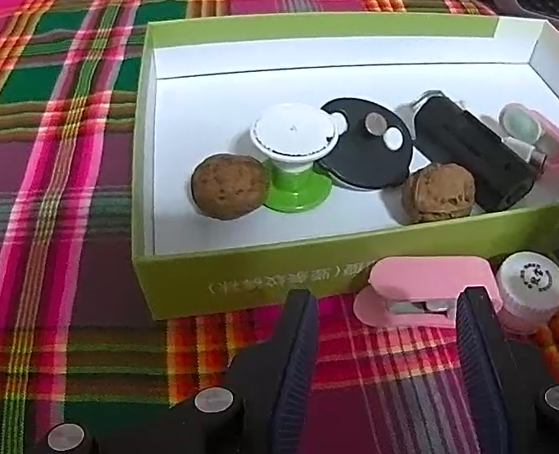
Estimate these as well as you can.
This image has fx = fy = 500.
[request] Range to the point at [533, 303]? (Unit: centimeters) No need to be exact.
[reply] 16 cm.
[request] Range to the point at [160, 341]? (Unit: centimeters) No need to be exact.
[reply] 17 cm.
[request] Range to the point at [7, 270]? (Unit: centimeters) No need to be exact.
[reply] 18 cm.
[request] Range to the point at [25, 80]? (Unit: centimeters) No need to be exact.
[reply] 26 cm.
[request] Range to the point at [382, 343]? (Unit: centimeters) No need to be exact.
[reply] 17 cm.
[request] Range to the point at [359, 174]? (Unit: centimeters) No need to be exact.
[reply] 20 cm.
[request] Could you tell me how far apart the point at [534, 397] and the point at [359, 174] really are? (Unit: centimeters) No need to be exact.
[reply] 14 cm.
